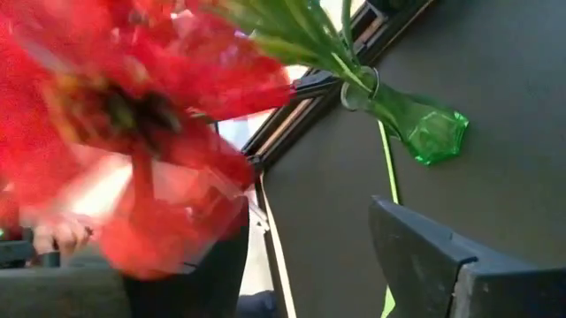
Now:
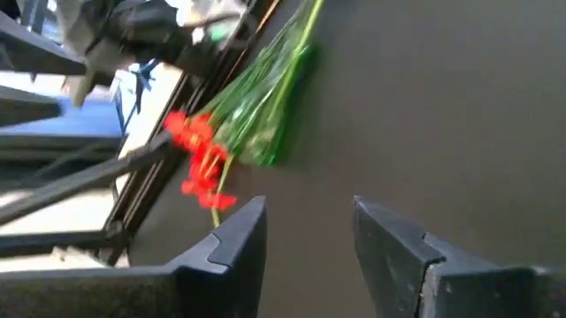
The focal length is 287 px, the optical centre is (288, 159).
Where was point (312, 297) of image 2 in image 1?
[538, 244]
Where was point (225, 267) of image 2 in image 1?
on the gripper
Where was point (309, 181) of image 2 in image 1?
[549, 116]
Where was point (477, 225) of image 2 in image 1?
out of view
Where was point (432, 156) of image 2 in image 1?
out of view
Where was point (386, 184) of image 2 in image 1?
out of view
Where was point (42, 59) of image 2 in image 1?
moved
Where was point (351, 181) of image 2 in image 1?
out of view
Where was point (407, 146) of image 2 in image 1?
out of view
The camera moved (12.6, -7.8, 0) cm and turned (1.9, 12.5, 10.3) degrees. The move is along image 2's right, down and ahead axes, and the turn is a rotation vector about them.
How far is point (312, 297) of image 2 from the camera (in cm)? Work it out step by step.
In image 1: (538, 244)
Lens distortion: small
With the camera's turn undone = (538, 244) rotated by (-1.9, -12.5, -10.3) degrees = (455, 206)
Parallax in x = 455 - 312 = 143 px
Pixels from centre = 455 - 288 = 167 px
Depth = (focal length * move right - pixels from centre * move ahead) / parallax = (287 * 12.6 - 167 * 0) / 143 = (3616.2 - 0) / 143 = 3616.2 / 143 = 25.3 cm
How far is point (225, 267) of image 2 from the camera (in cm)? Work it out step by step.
In image 1: it moves with the camera, so can't triangulate
Depth by eye: about 5.7 cm
